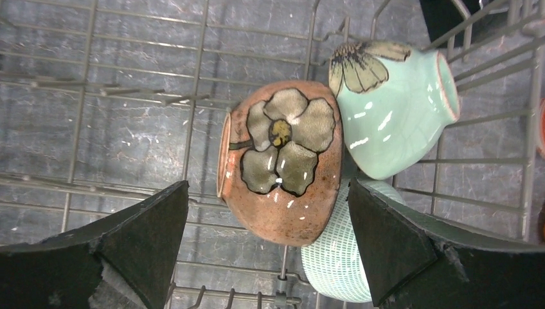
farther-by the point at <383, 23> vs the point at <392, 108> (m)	0.13
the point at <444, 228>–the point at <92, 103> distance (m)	0.34
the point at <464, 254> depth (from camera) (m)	0.06
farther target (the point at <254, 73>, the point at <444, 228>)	point at <254, 73>
